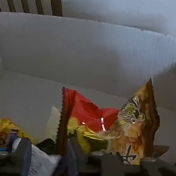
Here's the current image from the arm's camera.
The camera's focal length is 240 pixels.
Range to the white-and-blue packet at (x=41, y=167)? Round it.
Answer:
18 centimeters.
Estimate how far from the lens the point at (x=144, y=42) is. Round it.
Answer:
25 centimeters.
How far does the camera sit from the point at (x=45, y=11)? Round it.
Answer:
92 centimeters.
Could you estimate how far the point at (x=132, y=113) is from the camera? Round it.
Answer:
17 centimeters.
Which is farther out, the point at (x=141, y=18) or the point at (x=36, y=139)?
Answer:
The point at (x=141, y=18).
